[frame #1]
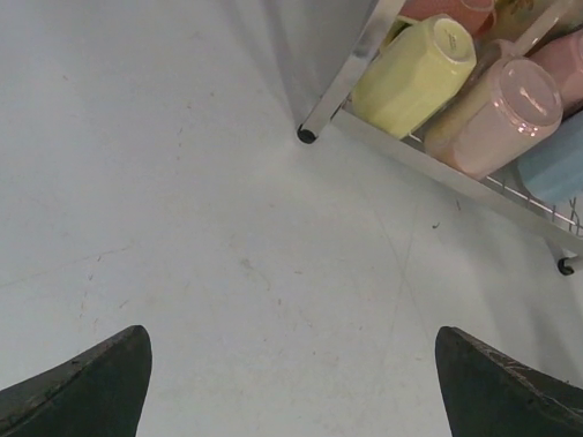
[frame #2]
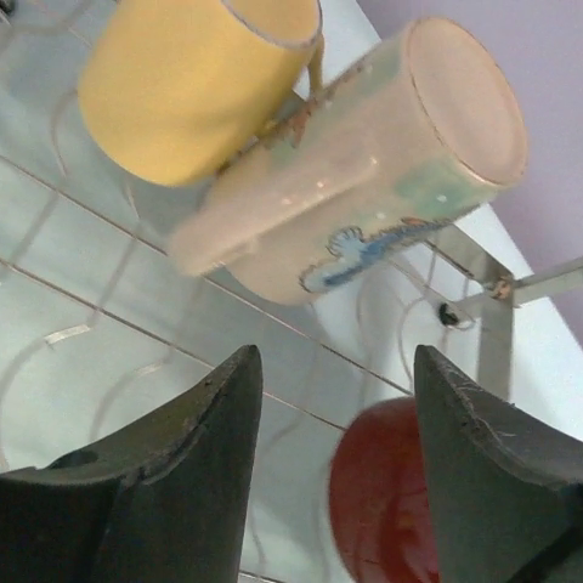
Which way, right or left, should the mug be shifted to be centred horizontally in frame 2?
left

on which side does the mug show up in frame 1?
right

